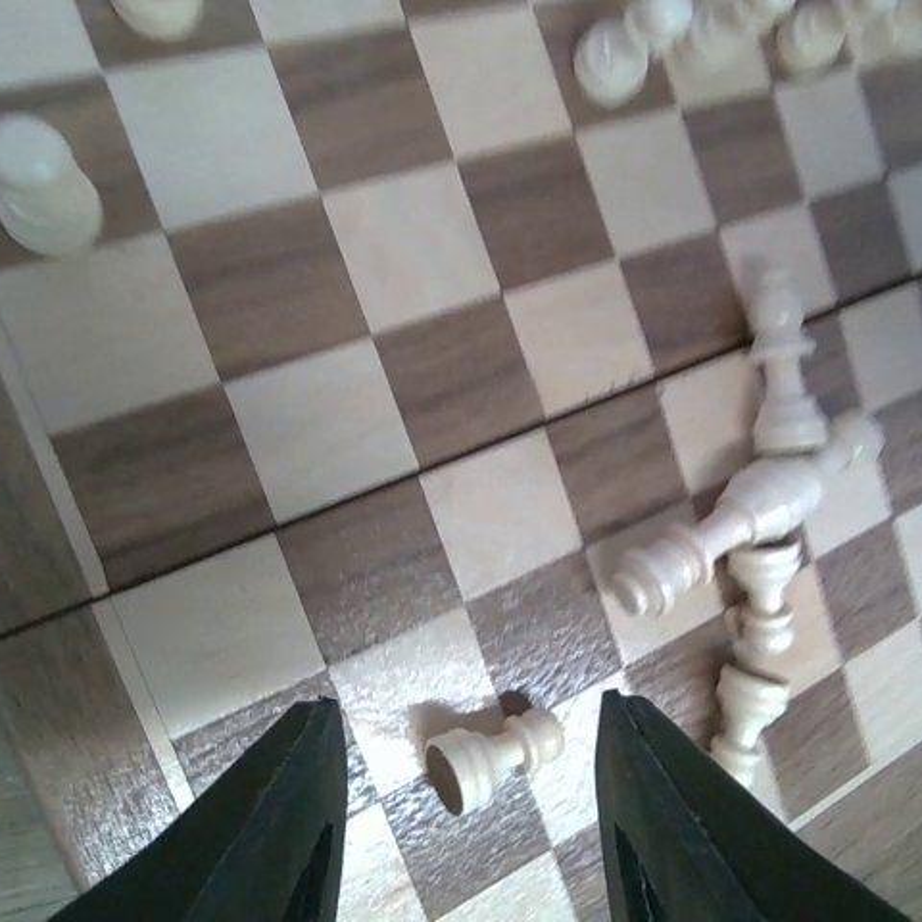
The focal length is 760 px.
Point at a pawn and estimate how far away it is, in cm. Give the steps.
Location: (467, 763)
Edge pixels: (433, 784), (558, 721)
Apparent size = sqrt((558 - 433)**2 + (784 - 721)**2) = 140 px
True size ~ 3.0 cm
Distance = focal length * true size / apparent size = 760 * 3.0 / 140 = 16.3 cm
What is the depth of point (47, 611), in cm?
13.0
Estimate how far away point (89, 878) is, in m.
0.132
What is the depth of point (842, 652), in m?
0.197
